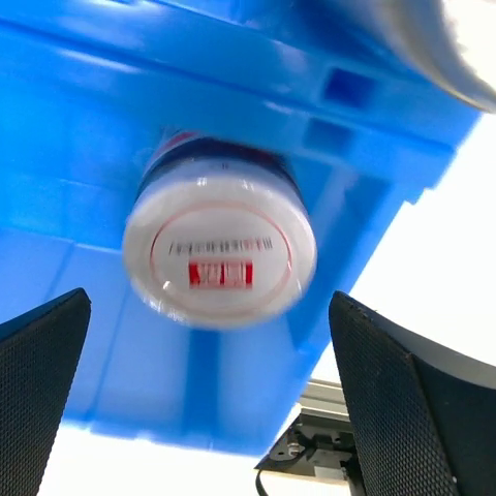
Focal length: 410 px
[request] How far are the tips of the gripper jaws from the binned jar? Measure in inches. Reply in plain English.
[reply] Around 1.1 inches, I'd say.
